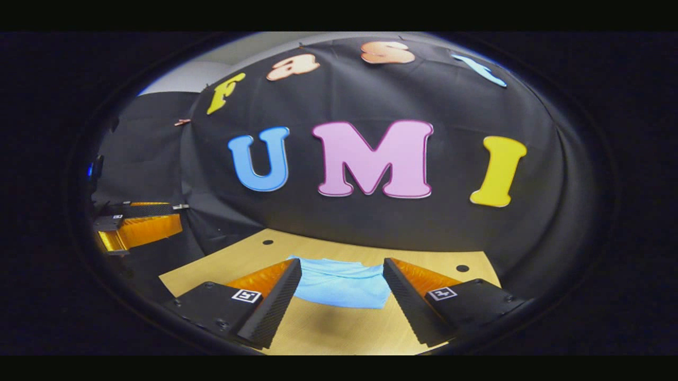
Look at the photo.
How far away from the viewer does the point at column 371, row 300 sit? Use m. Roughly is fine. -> approximately 0.41 meters
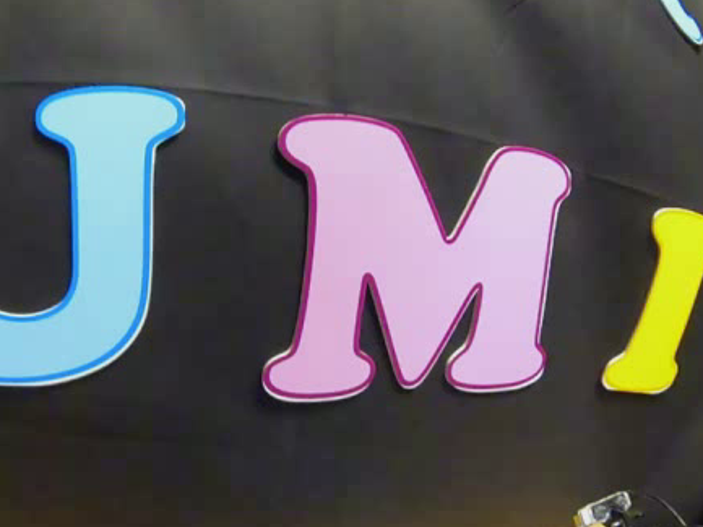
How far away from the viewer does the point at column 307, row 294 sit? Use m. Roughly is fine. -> approximately 0.51 meters
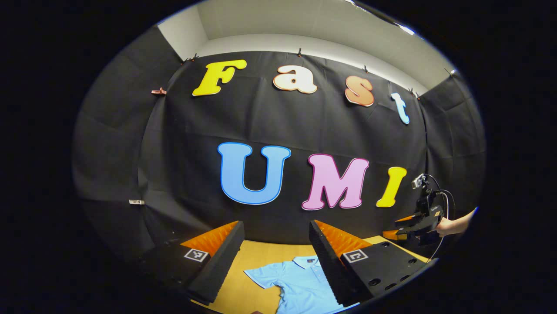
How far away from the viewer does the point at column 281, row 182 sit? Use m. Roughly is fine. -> approximately 0.65 meters
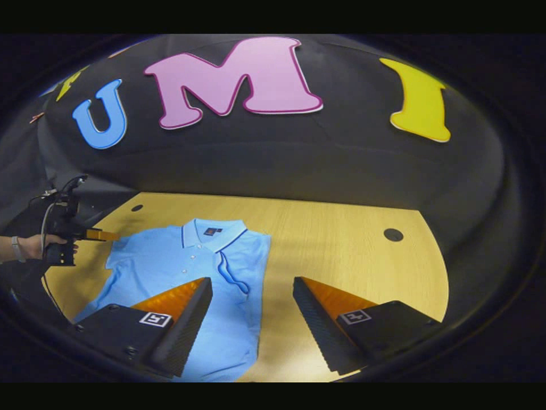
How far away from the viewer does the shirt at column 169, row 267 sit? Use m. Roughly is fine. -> approximately 0.32 meters
